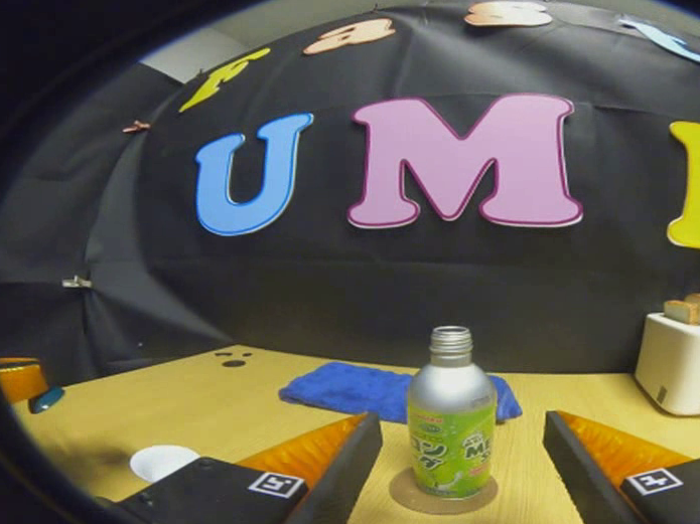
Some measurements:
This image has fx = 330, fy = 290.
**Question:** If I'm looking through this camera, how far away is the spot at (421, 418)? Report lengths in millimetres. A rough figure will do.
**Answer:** 193 mm.

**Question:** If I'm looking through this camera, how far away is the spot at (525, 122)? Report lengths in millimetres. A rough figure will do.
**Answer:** 386 mm.

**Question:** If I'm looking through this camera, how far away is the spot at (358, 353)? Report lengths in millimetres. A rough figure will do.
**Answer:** 601 mm.

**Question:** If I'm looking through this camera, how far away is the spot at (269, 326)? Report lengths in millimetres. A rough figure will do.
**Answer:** 686 mm.

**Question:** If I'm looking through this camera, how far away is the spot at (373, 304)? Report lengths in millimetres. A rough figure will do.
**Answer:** 557 mm.

